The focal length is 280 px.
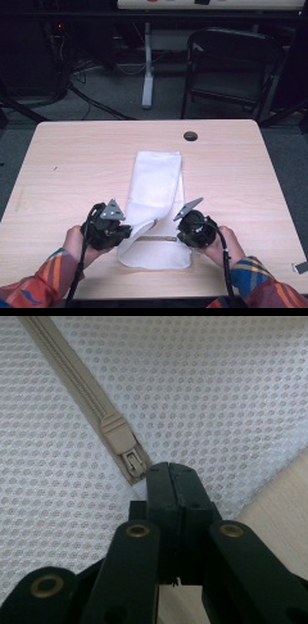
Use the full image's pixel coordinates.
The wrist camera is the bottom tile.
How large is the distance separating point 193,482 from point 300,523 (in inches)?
2.46

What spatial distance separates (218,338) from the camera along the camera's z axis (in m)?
0.127

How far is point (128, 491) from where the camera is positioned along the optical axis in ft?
0.334

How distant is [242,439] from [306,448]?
0.035 m

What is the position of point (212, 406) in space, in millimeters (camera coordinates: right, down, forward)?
(23, -25, 110)

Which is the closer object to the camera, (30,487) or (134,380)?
(30,487)

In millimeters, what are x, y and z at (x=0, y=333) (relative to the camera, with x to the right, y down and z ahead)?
(-70, -63, 125)

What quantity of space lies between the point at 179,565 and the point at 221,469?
0.045 metres

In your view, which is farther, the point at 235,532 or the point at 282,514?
the point at 282,514

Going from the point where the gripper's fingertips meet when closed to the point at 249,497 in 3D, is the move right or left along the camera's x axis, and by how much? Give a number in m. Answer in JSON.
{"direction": "right", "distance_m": 0.033}

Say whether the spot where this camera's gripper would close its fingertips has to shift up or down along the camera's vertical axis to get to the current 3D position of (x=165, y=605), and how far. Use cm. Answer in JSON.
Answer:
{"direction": "down", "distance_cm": 4.6}

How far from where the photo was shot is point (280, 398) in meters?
0.120

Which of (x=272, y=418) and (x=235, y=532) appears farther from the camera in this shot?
(x=272, y=418)

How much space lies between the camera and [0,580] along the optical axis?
0.095 m

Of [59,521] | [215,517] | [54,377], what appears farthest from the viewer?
[54,377]

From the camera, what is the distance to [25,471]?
103mm

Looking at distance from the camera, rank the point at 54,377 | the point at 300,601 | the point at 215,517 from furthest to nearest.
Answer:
the point at 54,377, the point at 215,517, the point at 300,601

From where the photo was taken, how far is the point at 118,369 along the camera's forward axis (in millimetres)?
124

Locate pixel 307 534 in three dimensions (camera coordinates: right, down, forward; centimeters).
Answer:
(6.2, 2.6, 11.5)

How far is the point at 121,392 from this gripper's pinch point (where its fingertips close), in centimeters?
4.6

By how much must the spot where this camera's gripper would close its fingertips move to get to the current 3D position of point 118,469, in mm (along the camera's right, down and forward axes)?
(-18, -7, -9)

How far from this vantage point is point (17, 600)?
0.160 ft

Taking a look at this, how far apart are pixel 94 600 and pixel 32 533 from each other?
62 mm

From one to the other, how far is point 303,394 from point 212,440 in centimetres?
4.9

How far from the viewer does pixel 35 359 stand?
12.3cm

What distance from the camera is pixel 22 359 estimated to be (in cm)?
12.3

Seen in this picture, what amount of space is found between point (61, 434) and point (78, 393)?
0.082 ft
